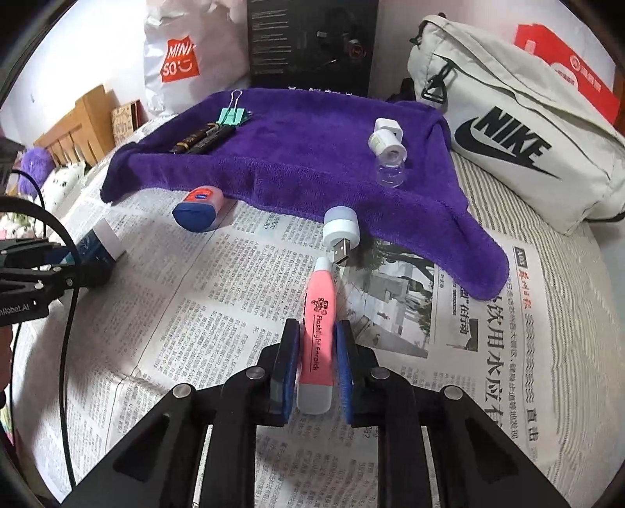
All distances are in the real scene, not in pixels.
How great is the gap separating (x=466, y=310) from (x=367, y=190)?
10.1 cm

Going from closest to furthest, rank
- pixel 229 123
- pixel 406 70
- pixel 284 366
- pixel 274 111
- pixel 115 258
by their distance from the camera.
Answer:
pixel 284 366 → pixel 115 258 → pixel 229 123 → pixel 274 111 → pixel 406 70

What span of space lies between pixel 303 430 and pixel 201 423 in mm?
52

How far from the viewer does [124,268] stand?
0.479 ft

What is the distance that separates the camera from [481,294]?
0.13 m

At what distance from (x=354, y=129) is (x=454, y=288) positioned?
22.3 cm

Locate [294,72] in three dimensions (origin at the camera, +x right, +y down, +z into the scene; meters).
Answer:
(-0.039, -0.320, 0.302)

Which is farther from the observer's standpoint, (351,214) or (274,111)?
(274,111)

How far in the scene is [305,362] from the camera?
0.355 ft

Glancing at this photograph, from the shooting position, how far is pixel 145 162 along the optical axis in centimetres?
17.8

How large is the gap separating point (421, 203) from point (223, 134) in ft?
0.76

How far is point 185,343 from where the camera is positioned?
4.65 inches

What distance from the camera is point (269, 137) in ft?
0.80

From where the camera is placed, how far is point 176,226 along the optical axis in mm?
171

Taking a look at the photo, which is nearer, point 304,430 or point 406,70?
point 304,430

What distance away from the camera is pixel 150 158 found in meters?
0.17

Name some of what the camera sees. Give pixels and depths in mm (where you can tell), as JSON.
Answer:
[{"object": "clear round cap", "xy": [390, 172]}, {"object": "white USB lamp", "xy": [341, 233], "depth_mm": 141}, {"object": "pink flashlight pen", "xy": [318, 340], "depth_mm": 113}]

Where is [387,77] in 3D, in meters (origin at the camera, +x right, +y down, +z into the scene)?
(0.132, -0.356, 0.337)
